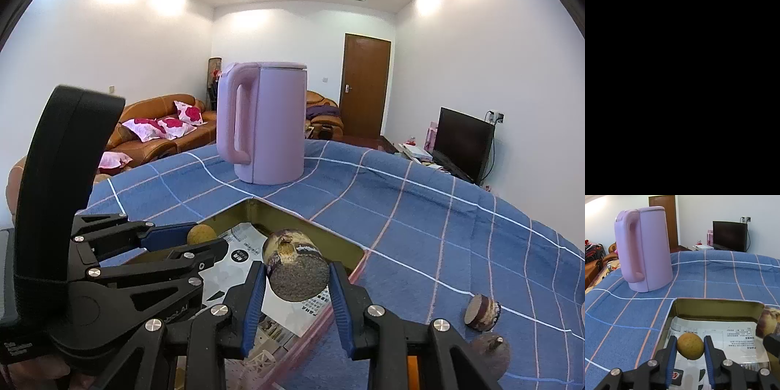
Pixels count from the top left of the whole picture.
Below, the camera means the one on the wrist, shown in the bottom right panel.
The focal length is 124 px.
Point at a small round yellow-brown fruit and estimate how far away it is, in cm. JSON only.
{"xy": [690, 346], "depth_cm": 10.1}
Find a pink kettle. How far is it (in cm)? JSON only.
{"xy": [645, 248], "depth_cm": 24.1}
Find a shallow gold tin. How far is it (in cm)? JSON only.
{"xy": [713, 309], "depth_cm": 20.1}
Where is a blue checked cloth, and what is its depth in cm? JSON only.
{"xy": [612, 323], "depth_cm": 21.2}
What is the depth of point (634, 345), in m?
0.18
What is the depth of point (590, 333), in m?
0.18
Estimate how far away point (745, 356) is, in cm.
15.4
